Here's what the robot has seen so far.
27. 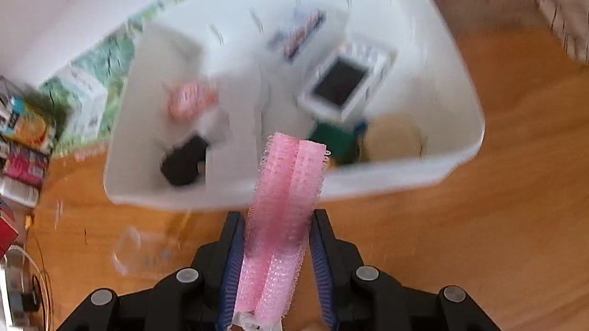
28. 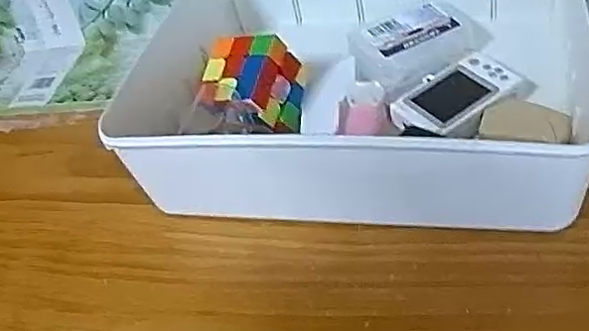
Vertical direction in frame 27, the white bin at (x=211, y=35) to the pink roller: down.
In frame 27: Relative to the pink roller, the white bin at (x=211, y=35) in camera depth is farther.
